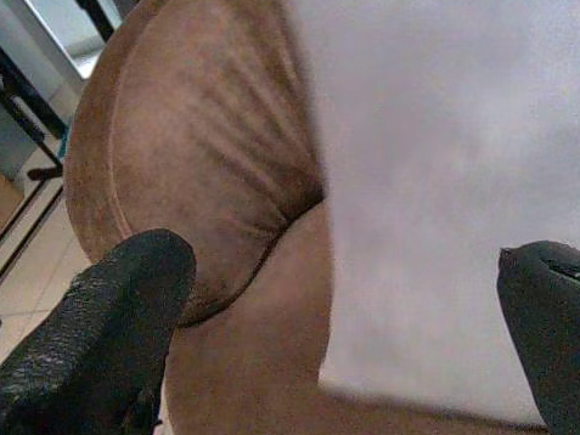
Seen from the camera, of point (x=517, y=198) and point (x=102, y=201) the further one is point (x=102, y=201).
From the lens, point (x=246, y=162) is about 61.9 cm away.
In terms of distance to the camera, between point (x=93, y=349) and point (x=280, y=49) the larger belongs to point (x=280, y=49).
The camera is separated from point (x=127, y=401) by 7.1 cm.
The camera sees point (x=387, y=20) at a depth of 29.9 cm.
